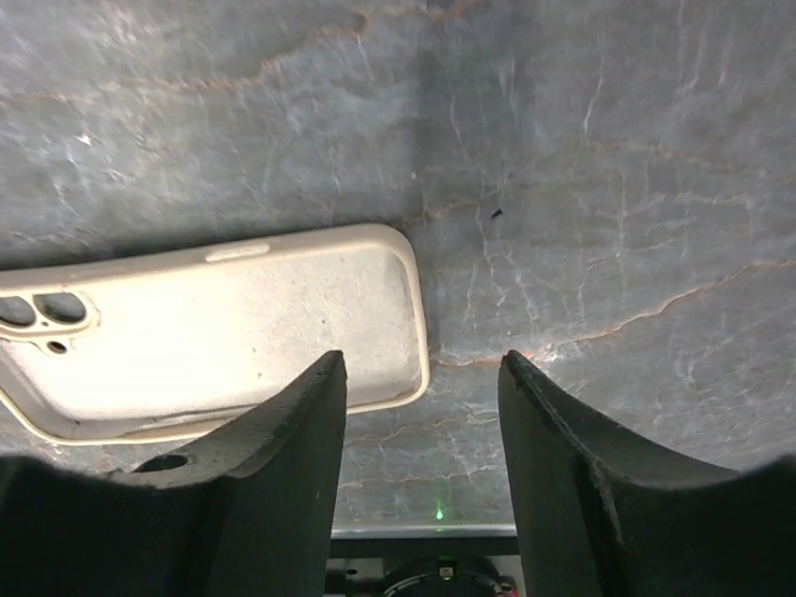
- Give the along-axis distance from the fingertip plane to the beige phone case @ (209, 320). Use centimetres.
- 2.8 cm.
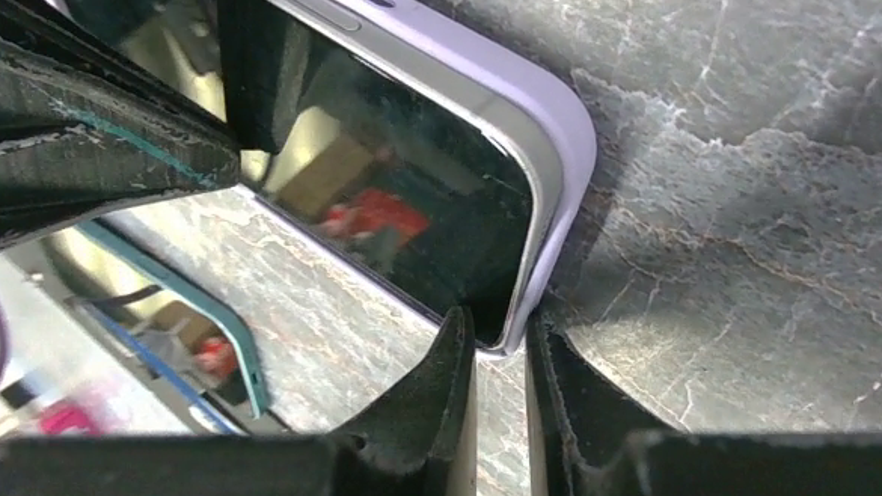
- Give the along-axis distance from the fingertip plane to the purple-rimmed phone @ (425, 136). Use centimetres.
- 1.2 cm.
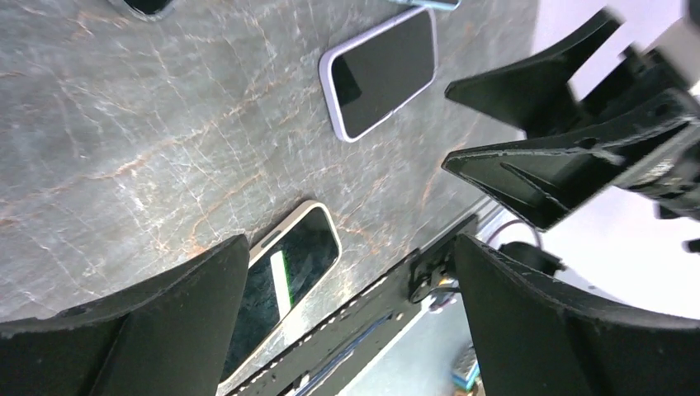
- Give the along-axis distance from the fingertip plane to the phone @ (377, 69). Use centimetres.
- 19.8 cm.
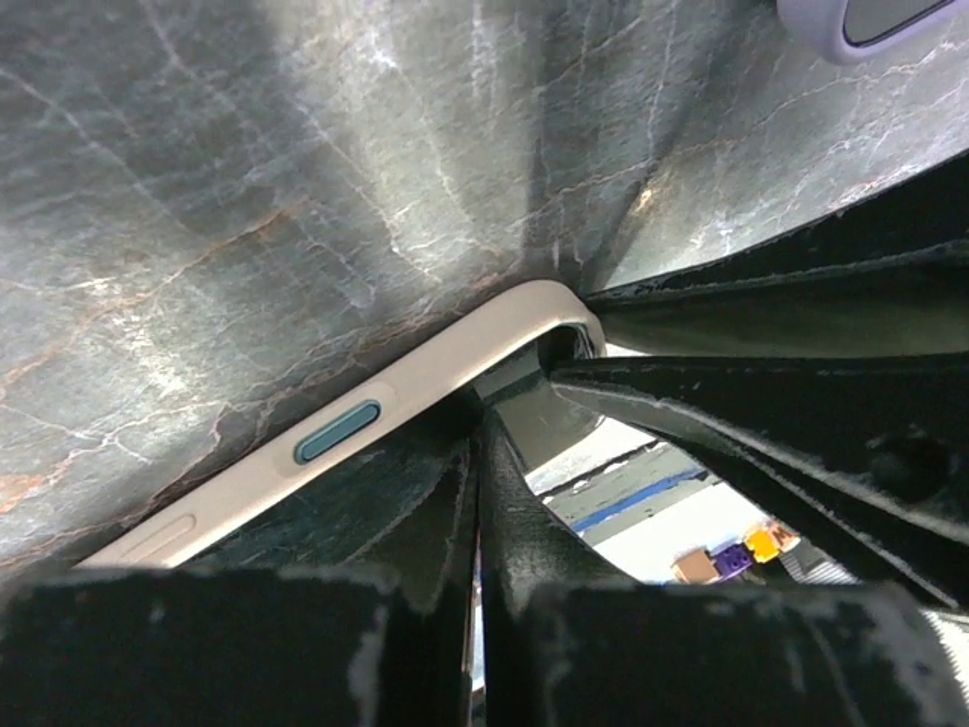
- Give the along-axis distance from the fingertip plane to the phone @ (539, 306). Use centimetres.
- 0.7 cm.
